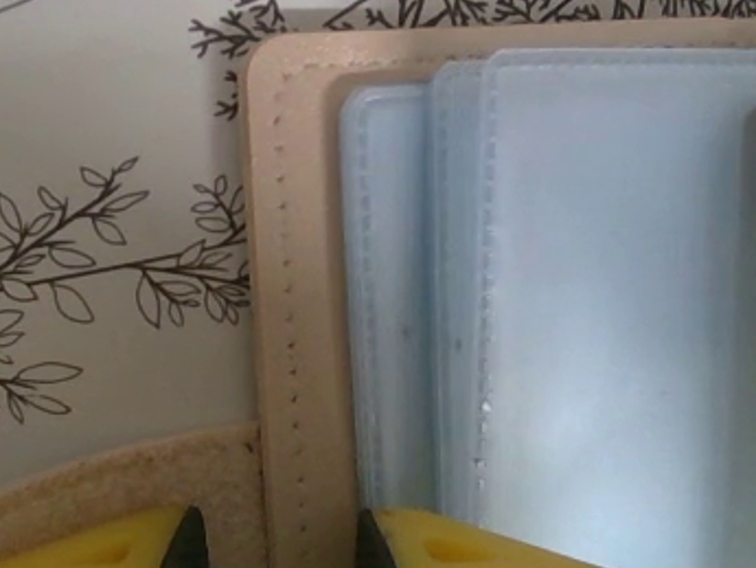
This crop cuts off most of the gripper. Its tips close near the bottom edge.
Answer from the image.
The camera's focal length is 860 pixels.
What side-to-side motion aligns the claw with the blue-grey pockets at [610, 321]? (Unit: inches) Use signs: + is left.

-1.5

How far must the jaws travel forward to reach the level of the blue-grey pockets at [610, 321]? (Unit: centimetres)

1.4

